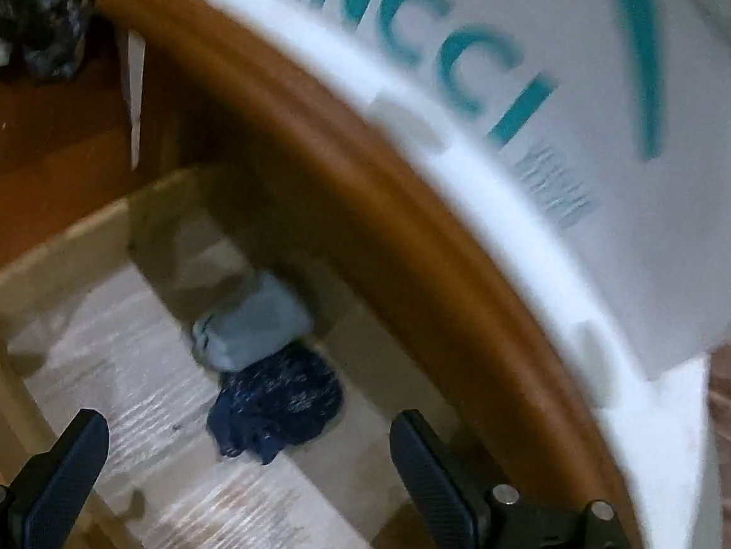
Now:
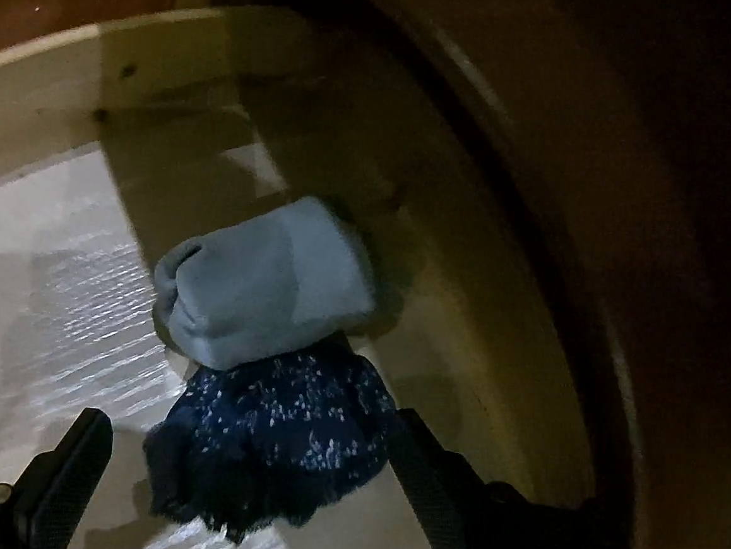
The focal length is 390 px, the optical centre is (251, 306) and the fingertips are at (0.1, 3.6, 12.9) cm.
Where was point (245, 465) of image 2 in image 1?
[262, 416]
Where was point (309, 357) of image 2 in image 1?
[283, 354]
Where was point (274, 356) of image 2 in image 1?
[266, 357]
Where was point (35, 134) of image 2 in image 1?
[94, 267]
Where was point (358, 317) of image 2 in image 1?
[306, 327]
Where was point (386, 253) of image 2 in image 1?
[319, 286]
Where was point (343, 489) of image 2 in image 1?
[322, 422]
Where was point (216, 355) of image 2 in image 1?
[234, 364]
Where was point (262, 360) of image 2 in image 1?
[259, 361]
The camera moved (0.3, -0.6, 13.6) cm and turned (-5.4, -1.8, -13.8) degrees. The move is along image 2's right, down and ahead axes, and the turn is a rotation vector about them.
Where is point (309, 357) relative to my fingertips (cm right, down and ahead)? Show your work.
In image 1: (283, 354)
Lens distortion: too large to triangulate
Depth by eye: about 14.8 cm
Right of the camera = (x - centre x) * depth / focal length = (309 - 251) * 14.8 / 390 = 2.2 cm
Down from the camera = (y - centre y) * depth / focal length = (357 - 306) * 14.8 / 390 = 1.9 cm
From the fingertips = (right, down, depth) - fingertips = (2.2, 1.9, 14.8) - (0.1, 3.6, 12.9) = (2.1, -1.7, 1.9) cm
Between the fingers? no
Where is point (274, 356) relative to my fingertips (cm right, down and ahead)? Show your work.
In image 1: (266, 357)
Lens distortion: small
Without the rotation = (266, 357) rotated by (5.4, 1.8, 13.8) degrees = (270, 324)
Parallax in y = 324 - 356 = -32 px
Pixels from centre = 324 - 306 = 18 px
Depth = (focal length * move down - pixels from centre * move ahead) / parallax = (390 * (-0.6) - 18 * 13.6) / (-32) = (-234 - 244.8) / (-32) = -478.8 / (-32) = 15.0 cm
Right of the camera = (x - centre x) * depth / focal length = (274 - 251) * 15.0 / 390 = 0.9 cm
Down from the camera = (y - centre y) * depth / focal length = (356 - 306) * 15.0 / 390 = 1.9 cm
From the fingertips = (right, down, depth) - fingertips = (0.9, 1.9, 15.0) - (0.1, 3.6, 12.9) = (0.8, -1.7, 2.1) cm
Between the fingers? no
